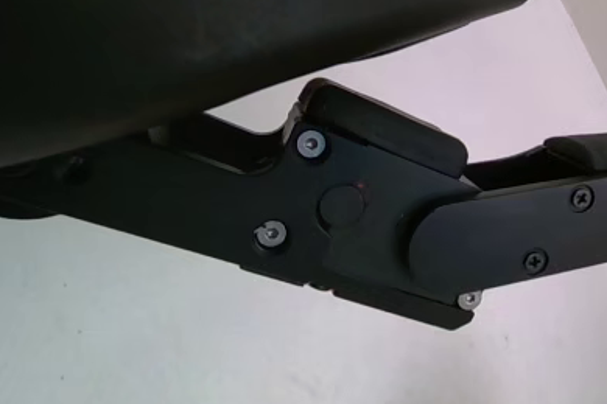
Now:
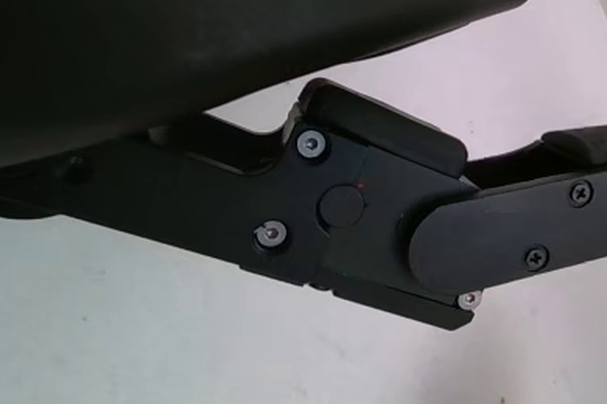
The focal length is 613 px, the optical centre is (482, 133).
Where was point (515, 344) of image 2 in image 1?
[491, 370]
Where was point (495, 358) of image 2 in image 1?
[470, 386]
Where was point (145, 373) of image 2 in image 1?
out of view
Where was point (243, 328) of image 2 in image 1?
[216, 376]
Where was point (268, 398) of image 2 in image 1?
out of view
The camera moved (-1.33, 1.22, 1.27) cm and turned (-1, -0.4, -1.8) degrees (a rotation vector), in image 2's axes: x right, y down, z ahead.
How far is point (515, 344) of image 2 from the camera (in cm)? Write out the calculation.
Match in image 1: (491, 370)
Lens distortion: small
With the camera's turn undone = (491, 370) rotated by (1, 0.4, 1.8) degrees = (488, 358)
Disparity in x = 488 - 515 = -27 px
Pixels from centre = 488 - 482 = 6 px
Depth = (focal length * move right - pixels from centre * move ahead) / disparity = (613 * (-1.33) - 6 * 1.27) / (-27) = (-815.29 - 7.62) / (-27) = -822.91 / (-27) = 30.5 cm
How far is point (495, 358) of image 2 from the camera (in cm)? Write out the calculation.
Match in image 1: (470, 386)
Lens distortion: small
With the camera's turn undone = (470, 386) rotated by (1, 0.4, 1.8) degrees = (467, 373)
Disparity in x = 467 - 495 = -28 px
Pixels from centre = 467 - 482 = -15 px
Depth = (focal length * move right - pixels from centre * move ahead) / disparity = (613 * (-1.33) - (-15) * 1.27) / (-28) = (-815.29 - (-19.05)) / (-28) = -796.24 / (-28) = 28.4 cm
